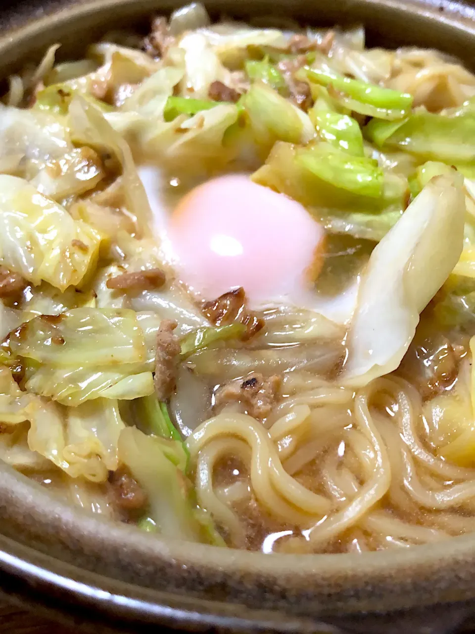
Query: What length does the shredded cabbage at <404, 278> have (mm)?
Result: 60
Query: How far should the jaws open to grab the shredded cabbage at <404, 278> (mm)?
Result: 19
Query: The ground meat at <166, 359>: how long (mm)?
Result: 20
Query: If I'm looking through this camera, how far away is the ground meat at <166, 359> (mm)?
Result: 195
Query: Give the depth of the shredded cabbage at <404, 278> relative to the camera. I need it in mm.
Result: 203
